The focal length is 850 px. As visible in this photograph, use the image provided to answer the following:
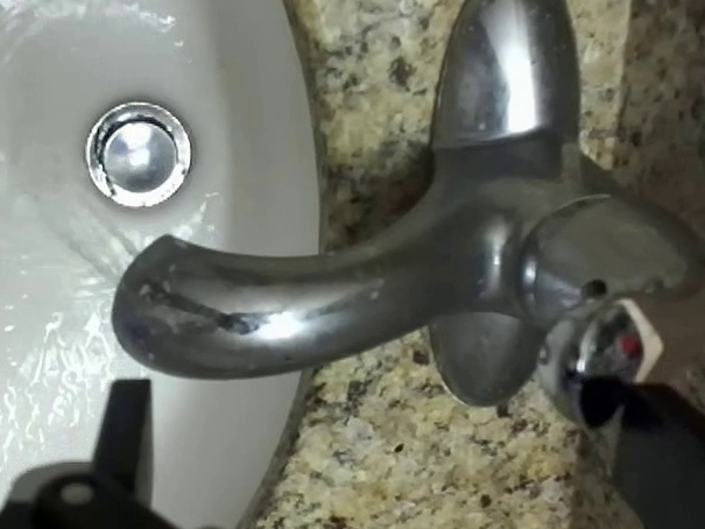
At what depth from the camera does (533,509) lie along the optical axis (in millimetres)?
383

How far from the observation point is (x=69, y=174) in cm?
41.3

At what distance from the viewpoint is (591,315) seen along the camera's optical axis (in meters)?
0.164

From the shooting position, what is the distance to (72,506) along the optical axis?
106 millimetres

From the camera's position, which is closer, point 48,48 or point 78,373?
point 48,48

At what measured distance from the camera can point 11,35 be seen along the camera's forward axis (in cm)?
37.8

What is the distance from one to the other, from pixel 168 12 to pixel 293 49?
0.393 ft

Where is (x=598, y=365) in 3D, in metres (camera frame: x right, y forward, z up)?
(0.044, 0.162, -0.018)

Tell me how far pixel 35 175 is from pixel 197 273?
0.219 metres

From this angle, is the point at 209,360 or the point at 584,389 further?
the point at 209,360

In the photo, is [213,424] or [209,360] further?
[213,424]

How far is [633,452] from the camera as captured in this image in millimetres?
161

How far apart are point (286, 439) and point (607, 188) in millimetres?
153

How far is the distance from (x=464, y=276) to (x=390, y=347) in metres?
0.081

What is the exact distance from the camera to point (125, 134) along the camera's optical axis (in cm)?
41.8

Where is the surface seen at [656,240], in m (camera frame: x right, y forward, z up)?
(0.076, 0.232, 0.006)

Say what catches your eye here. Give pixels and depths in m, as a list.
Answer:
- shiny silver curved-spout metal tap (469,259): 0.255 m
- red-dotted silver lever (591,344): 0.162 m

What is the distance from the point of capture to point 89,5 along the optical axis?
0.384 meters
